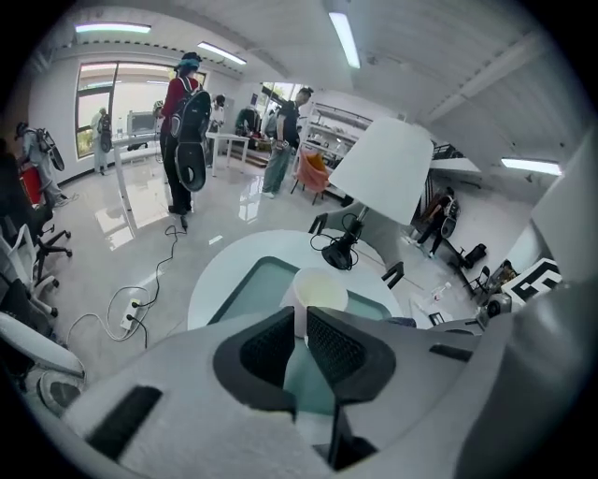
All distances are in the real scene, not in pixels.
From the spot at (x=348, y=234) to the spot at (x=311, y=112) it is 413 cm.
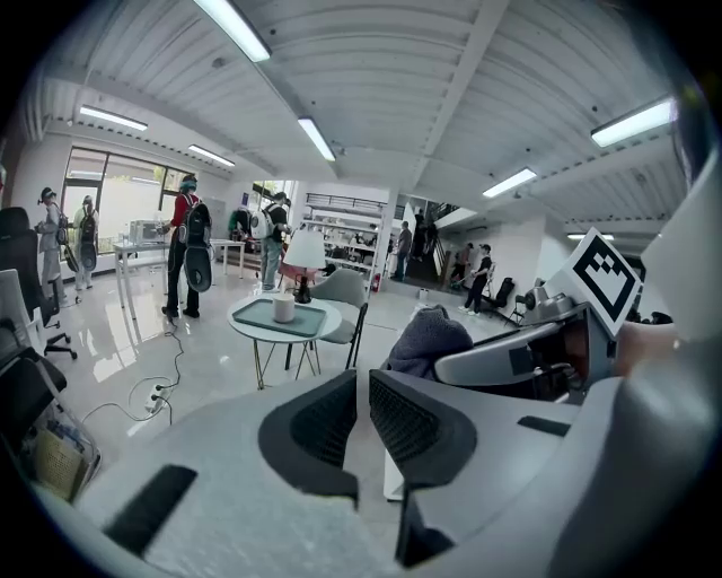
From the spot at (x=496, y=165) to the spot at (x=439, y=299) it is 321 cm.
